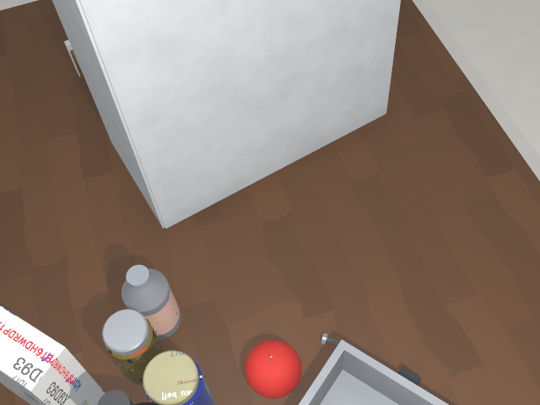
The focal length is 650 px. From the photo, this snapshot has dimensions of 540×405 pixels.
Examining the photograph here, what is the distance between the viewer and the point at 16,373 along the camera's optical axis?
60.8cm

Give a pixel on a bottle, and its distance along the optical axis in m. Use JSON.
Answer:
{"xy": [152, 299], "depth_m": 0.849}

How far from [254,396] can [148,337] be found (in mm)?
174

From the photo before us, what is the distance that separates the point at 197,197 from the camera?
1021mm

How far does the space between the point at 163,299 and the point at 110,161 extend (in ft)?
1.157

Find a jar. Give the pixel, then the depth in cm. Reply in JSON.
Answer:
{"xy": [175, 380], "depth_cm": 75.4}

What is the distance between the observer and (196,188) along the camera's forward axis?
1.001m

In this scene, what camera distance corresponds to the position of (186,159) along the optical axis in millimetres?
938

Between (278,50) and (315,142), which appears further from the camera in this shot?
(315,142)

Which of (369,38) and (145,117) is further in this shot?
(369,38)

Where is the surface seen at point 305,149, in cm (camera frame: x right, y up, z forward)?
(5.8, 8.7, 108.4)

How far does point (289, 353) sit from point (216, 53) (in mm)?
394

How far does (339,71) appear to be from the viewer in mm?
980

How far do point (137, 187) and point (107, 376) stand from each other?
1.053 ft

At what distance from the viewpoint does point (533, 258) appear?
0.968m

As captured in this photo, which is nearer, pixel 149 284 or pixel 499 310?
pixel 149 284

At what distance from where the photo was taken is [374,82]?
1049 mm

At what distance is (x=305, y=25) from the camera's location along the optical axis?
2.852 feet

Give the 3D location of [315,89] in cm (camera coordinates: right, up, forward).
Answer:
(6.7, 16.9, 98.0)
